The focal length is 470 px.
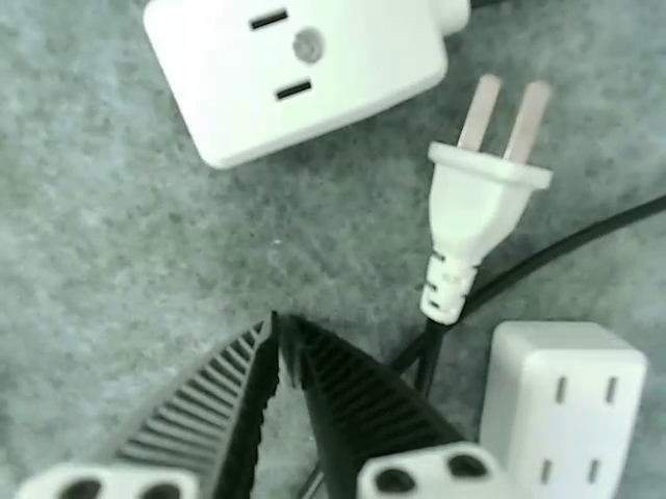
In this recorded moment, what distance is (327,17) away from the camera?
0.271 ft

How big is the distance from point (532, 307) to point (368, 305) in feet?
0.142

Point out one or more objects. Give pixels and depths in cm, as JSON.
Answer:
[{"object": "multi-outlet socket block", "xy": [562, 406], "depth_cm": 10.8}, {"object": "single white socket", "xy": [297, 68], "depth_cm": 8.4}]

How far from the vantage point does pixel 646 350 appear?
0.425ft

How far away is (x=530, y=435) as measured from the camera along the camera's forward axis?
0.360ft

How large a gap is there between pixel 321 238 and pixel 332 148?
2.2 centimetres

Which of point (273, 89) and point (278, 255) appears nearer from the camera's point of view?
point (273, 89)

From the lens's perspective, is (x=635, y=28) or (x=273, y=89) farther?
(x=635, y=28)

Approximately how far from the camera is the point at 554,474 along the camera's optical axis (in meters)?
0.112

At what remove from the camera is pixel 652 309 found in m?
0.126

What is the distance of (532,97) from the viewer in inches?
3.58

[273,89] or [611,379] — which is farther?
[611,379]

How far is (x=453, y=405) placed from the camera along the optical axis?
131 mm

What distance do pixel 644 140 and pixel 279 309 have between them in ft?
0.320

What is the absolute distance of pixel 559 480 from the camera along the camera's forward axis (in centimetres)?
11.3

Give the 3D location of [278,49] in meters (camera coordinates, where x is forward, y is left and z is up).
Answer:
(0.083, 0.009, 0.035)

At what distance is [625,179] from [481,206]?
0.152 feet

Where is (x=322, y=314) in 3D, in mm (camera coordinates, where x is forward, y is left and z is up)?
(121, 2, -17)
